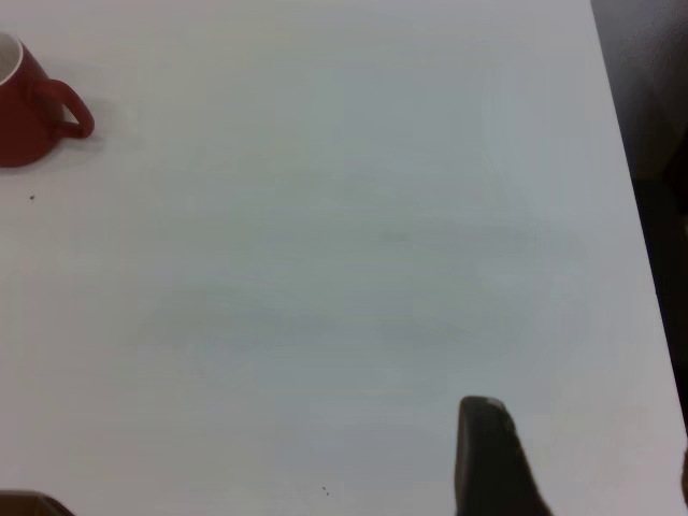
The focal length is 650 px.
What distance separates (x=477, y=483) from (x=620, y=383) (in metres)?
0.444

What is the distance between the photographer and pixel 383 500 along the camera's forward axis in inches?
17.80

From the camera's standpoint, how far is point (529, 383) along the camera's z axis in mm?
492

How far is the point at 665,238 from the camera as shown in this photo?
846 millimetres

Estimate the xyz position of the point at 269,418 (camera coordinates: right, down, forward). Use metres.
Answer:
(-0.051, 0.114, 0.481)

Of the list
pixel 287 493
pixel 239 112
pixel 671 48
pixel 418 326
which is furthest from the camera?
pixel 671 48

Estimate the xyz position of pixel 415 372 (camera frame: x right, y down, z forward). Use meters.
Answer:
(0.059, 0.083, 0.497)

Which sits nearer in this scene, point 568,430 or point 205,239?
point 568,430

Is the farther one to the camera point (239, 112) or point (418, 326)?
point (239, 112)

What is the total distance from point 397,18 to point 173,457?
0.482 metres

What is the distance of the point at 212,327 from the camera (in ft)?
1.695

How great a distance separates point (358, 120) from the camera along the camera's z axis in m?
0.617

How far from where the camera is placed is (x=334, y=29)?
0.677 metres

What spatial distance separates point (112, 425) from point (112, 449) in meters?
0.018

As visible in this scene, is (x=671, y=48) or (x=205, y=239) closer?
(x=205, y=239)

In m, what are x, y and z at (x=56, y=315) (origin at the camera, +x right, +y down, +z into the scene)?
(-0.223, 0.041, 0.523)

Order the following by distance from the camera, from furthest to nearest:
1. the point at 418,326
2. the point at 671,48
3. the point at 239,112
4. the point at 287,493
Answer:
the point at 671,48
the point at 239,112
the point at 418,326
the point at 287,493

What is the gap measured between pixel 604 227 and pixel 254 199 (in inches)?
11.86

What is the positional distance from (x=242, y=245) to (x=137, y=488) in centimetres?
20.5

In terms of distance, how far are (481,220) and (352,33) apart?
0.828 ft

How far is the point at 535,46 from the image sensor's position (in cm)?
66.2

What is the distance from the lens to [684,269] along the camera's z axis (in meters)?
0.819

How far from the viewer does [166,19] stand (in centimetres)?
68.5
